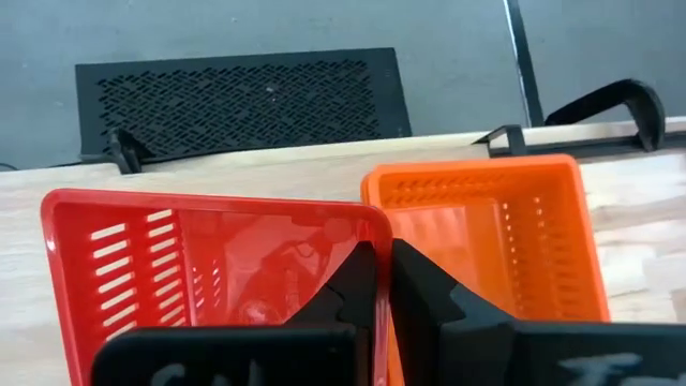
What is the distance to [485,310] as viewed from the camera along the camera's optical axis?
0.063 meters

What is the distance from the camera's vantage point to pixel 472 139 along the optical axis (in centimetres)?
40.6

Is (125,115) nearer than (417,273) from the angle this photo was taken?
No

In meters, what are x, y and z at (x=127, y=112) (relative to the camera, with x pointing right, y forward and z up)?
(-0.385, 0.604, 0.149)

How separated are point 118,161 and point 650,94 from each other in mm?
606

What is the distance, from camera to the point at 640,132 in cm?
44.7

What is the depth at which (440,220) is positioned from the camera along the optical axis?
0.710 ft

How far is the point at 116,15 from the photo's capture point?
1.189 m

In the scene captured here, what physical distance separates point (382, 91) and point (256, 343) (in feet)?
2.341

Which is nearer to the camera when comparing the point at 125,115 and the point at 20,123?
the point at 125,115

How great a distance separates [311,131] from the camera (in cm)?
66.6

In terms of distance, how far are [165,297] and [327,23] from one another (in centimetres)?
136.8

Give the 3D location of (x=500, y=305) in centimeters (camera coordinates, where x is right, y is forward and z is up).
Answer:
(9.6, 21.7, -6.8)

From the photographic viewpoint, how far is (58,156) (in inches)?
42.62

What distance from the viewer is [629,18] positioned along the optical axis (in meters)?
1.613

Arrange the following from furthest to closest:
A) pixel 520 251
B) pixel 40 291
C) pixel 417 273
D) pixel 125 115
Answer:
pixel 125 115 → pixel 40 291 → pixel 520 251 → pixel 417 273

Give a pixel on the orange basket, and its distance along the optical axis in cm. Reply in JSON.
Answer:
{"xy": [483, 232], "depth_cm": 22.1}

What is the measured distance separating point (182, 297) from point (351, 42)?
133.4 centimetres
